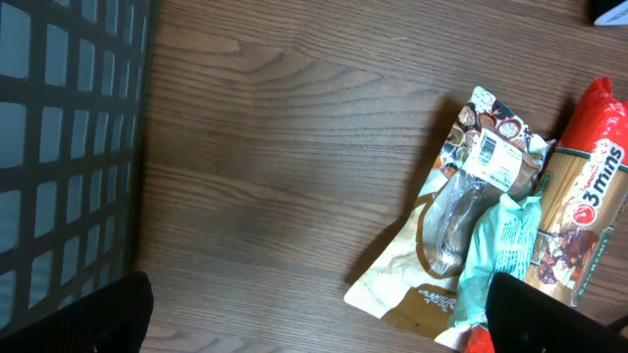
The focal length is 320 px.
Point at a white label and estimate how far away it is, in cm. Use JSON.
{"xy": [494, 161], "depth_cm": 26.9}
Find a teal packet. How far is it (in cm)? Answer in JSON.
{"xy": [506, 226], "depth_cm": 26.3}
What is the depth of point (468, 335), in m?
0.321
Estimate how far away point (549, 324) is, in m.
0.066
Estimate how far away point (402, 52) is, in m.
0.293
